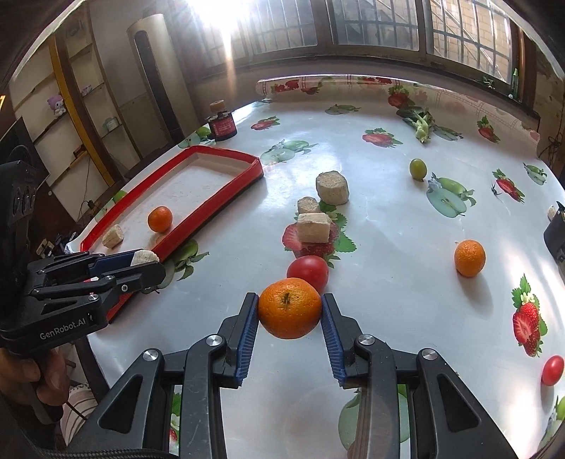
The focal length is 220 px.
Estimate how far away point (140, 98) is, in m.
1.343
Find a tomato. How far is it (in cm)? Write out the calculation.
Pixel: (310, 268)
Edge pixels: (292, 262), (327, 278)
Apparent span = sqrt((327 - 292)^2 + (278 - 262)^2) = 38 px
Real span ≈ 3.1 cm
Distance from the camera = focal length * real span / apparent span = 220 * 3.1 / 38 = 17.9 cm
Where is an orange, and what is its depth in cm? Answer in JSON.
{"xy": [289, 309], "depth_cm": 10.4}
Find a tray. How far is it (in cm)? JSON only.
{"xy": [197, 182], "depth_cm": 32.9}
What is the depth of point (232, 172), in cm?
32.7
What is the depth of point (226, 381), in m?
0.062
